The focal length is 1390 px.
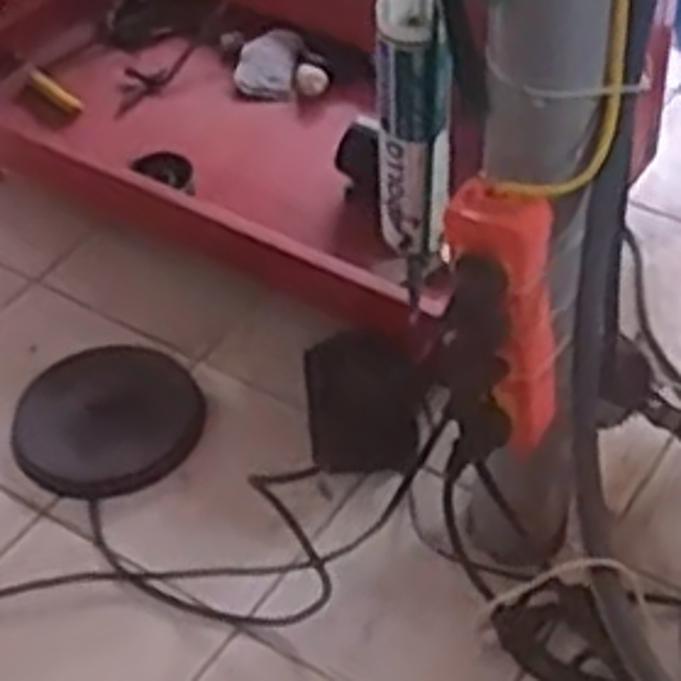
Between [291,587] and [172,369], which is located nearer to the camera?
[291,587]

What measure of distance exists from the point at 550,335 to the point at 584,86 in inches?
7.32

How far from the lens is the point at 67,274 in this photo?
142.4 cm

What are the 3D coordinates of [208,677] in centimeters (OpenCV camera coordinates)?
(-9.8, 25.2, 107.7)

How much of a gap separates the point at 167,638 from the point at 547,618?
0.962 ft

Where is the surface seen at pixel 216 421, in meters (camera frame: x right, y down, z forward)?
(-0.108, 0.070, 1.241)

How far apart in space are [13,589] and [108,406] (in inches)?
7.44

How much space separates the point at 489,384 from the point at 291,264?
0.47 meters

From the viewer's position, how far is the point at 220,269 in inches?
53.62

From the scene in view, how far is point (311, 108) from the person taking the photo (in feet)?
4.91

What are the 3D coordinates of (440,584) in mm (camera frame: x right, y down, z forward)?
(80, 191, 1109)

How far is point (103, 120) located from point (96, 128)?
0.038ft

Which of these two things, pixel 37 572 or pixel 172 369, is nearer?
pixel 37 572

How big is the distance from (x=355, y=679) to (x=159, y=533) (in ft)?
0.71

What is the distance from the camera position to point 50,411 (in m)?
1.26

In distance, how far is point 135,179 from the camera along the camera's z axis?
1.40 meters

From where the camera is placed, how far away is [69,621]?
1.12 metres

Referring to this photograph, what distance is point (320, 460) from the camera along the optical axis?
1185mm

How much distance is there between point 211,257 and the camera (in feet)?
4.49

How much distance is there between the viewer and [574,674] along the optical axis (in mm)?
1047
